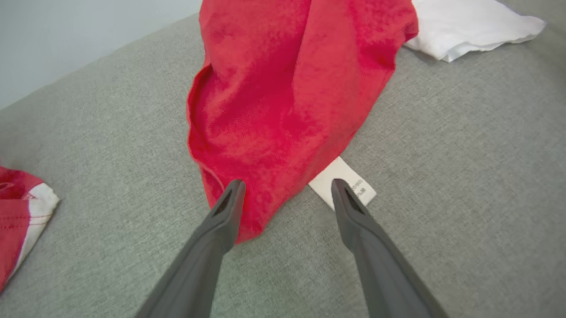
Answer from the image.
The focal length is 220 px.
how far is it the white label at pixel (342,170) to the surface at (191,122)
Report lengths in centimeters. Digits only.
9.4
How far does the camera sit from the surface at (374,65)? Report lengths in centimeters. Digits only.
15.9
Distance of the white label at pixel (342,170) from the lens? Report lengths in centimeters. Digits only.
12.7
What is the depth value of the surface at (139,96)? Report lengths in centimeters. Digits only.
18.3
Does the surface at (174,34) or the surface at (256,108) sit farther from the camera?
surface at (174,34)
